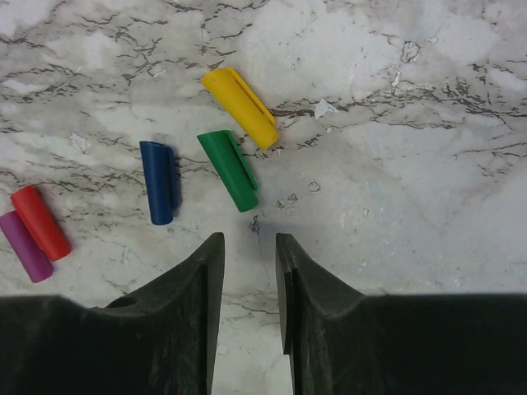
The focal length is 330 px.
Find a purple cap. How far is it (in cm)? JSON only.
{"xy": [35, 262], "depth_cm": 17.8}
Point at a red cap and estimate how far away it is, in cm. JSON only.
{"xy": [34, 211], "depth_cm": 16.7}
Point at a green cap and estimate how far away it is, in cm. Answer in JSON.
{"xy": [222, 150], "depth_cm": 14.8}
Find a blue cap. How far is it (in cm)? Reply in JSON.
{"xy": [156, 155], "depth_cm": 15.2}
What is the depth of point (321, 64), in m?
0.143
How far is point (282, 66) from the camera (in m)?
0.144
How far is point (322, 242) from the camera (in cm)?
16.8
